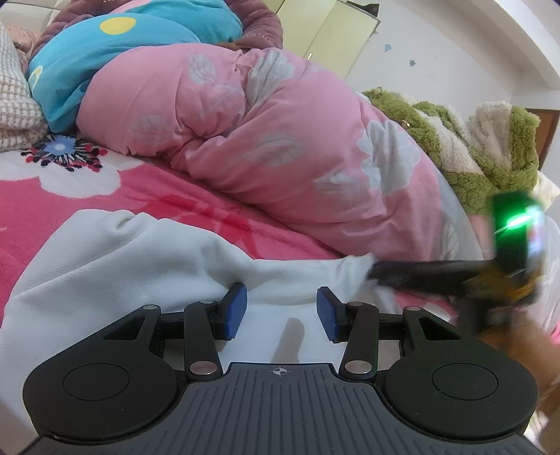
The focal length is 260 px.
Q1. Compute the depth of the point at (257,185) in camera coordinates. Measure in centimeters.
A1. 28.1

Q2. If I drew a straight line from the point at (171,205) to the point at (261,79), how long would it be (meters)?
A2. 0.174

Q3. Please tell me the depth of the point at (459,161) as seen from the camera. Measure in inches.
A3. 10.9

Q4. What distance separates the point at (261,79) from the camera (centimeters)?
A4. 26.8

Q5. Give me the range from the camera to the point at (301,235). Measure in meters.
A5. 0.304

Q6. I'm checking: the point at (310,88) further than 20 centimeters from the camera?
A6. Yes.

